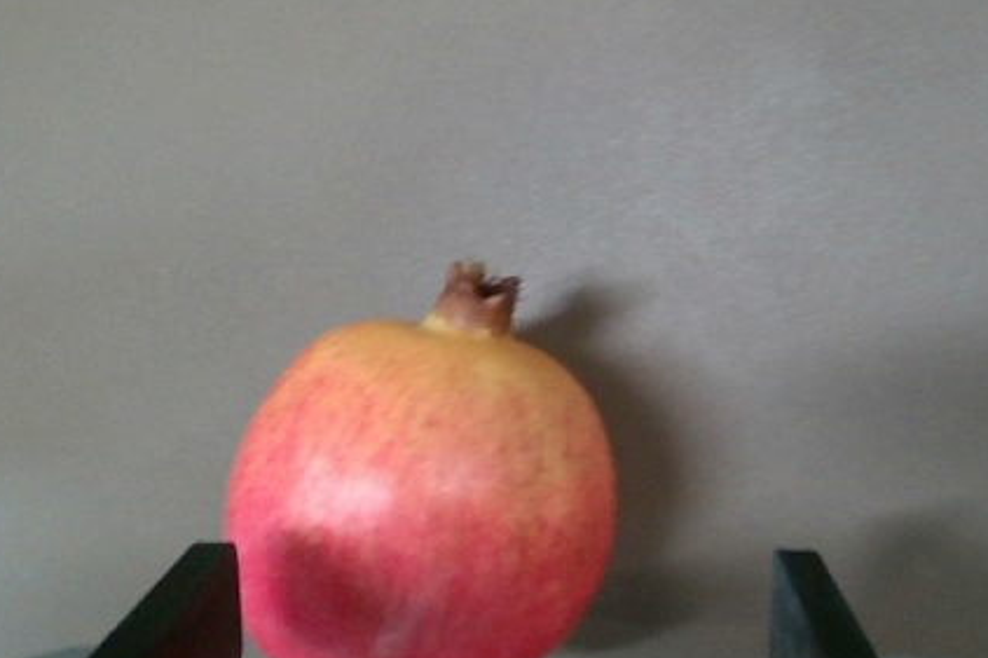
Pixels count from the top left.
The distance from the camera to the red fruit at (422,504) is 6.0 inches.
The horizontal offset in the image from the tool tip to the red fruit at (422,504) is 0.6 inches to the left.
